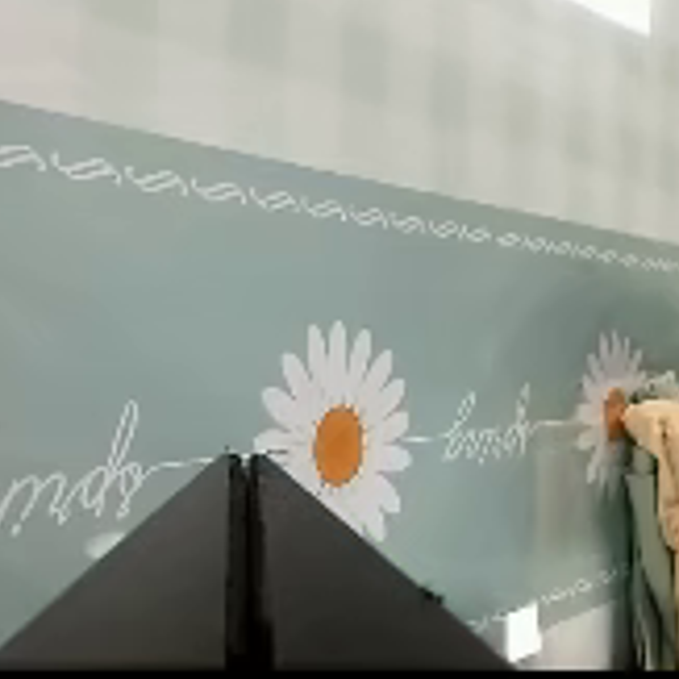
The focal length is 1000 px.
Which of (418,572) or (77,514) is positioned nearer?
(77,514)

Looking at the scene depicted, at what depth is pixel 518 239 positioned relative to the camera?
621mm

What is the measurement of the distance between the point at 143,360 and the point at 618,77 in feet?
1.573

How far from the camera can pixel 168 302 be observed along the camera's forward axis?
403 millimetres

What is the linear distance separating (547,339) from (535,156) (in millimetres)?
116

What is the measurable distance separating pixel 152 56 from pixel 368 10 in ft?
0.495

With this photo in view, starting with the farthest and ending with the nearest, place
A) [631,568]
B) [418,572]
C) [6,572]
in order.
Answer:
[631,568] → [418,572] → [6,572]

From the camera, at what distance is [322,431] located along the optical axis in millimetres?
477

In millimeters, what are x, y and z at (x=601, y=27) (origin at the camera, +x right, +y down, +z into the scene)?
(182, -218, 712)

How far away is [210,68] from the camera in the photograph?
421 mm

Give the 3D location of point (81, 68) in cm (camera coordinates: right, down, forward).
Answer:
(-9.7, -10.2, 37.0)

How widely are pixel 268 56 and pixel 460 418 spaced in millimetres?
232

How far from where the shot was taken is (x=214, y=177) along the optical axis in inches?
16.68

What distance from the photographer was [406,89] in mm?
531

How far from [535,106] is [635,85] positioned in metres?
0.154

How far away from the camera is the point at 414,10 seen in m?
0.537

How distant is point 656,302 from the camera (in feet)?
2.563

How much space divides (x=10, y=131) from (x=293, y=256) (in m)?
0.154

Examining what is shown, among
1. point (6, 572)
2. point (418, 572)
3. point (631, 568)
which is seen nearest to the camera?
point (6, 572)

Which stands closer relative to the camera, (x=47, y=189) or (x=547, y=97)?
(x=47, y=189)

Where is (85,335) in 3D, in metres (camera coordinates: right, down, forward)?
(-0.095, -0.002, 0.371)

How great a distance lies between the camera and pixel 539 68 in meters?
0.642

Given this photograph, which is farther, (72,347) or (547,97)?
(547,97)
